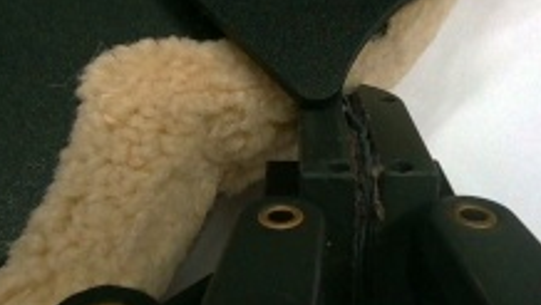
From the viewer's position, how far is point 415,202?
0.246ft

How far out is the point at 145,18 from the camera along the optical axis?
107 millimetres

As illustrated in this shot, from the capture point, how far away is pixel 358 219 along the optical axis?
77 mm

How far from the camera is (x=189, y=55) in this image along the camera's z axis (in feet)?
0.32

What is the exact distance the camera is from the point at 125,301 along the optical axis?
62mm

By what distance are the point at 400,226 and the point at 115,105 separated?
2.04 inches

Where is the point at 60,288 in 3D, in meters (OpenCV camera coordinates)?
(-0.032, 0.020, 0.084)

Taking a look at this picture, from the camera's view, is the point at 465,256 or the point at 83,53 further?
the point at 83,53

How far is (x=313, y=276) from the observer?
6.1 cm

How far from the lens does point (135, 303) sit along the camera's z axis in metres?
0.06

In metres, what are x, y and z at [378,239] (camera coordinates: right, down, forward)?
(0.015, 0.012, 0.076)

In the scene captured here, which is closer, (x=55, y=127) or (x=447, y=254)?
(x=447, y=254)

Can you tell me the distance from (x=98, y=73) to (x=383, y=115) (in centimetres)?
5.1

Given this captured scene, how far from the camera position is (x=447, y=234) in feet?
0.22

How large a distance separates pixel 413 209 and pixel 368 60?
0.099 feet

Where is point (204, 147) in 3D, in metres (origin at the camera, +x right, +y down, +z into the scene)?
(-0.011, -0.001, 0.096)

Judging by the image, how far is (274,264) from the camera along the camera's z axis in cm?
6.3

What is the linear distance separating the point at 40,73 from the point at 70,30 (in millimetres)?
11

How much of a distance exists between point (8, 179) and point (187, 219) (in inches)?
1.20

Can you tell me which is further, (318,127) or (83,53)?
(83,53)
